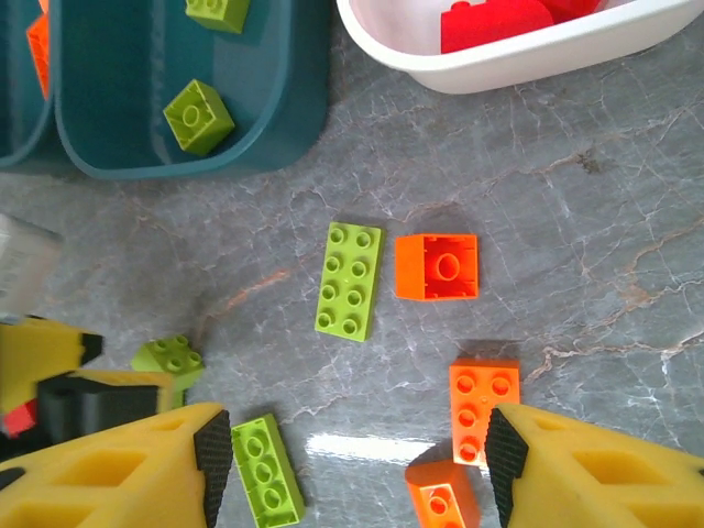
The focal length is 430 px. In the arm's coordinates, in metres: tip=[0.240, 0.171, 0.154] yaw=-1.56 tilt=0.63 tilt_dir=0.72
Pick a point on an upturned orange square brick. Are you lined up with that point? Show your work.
Upturned orange square brick: pixel (439, 267)
Where the gripper would land, going straight down: (474, 330)
Error right in the picture ~ -0.013 m
Error up in the picture ~ 0.033 m
Picture right, in the arm's axes = (cos(yaw), sin(yaw)) = (cos(-1.56), sin(-1.56)) = (0.011, -1.000)
Picture up, in the arm's axes = (-sin(yaw), cos(yaw)) = (1.000, 0.011)
Move = error right * picture right + error up * picture up = -0.013 * (0.011, -1.000) + 0.033 * (1.000, 0.011) = (0.033, 0.013) m
Target = tip + move = (0.240, 0.171) + (0.033, 0.013) = (0.273, 0.184) m
Distance to move = sqrt(0.033**2 + 0.013**2) = 0.035 m
Lined up (within 0.02 m)? 0.035 >= 0.02, so no
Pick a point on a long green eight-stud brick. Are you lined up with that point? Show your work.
Long green eight-stud brick: pixel (350, 281)
Where the gripper would land, going straight down: (474, 330)
Error right in the picture ~ -0.065 m
Error up in the picture ~ 0.026 m
Picture right, in the arm's axes = (cos(yaw), sin(yaw)) = (cos(-1.56), sin(-1.56)) = (0.011, -1.000)
Picture up, in the arm's axes = (-sin(yaw), cos(yaw)) = (1.000, 0.011)
Move = error right * picture right + error up * picture up = -0.065 * (0.011, -1.000) + 0.026 * (1.000, 0.011) = (0.025, 0.065) m
Target = tip + move = (0.240, 0.171) + (0.025, 0.065) = (0.265, 0.236) m
Distance to move = sqrt(0.025**2 + 0.065**2) = 0.070 m
Lined up (within 0.02 m)? 0.070 >= 0.02, so no
